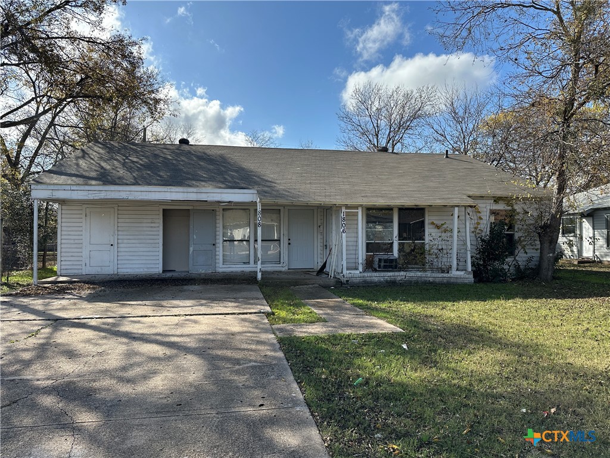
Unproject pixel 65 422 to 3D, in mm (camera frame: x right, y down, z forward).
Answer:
(-2088, 1684, 3027)

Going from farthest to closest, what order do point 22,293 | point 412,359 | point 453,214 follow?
point 453,214
point 22,293
point 412,359

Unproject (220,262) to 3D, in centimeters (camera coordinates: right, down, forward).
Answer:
(-292, 116, 1196)

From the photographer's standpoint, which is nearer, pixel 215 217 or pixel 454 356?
pixel 454 356

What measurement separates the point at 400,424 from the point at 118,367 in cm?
334

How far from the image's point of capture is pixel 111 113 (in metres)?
21.7

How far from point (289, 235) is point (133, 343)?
25.1 ft

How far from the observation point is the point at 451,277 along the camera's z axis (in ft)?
35.1

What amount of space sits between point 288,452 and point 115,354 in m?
3.19

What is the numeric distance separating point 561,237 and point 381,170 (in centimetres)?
1581

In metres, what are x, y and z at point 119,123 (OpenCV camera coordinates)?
(-13.34, -7.60, 24.98)

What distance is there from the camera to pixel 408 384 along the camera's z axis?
378 centimetres

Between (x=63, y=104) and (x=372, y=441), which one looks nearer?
(x=372, y=441)

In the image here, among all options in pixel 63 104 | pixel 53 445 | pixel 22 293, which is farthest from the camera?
pixel 63 104

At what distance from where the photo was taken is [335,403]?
3383 mm

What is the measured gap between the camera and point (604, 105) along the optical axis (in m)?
7.85

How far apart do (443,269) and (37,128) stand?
25355 mm

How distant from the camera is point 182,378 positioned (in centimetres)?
393

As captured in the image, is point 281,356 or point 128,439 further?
point 281,356

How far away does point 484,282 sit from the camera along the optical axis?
1132 cm

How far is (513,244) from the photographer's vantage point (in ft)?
40.2

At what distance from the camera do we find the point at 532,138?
8.54 meters

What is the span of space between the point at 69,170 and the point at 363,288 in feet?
31.1
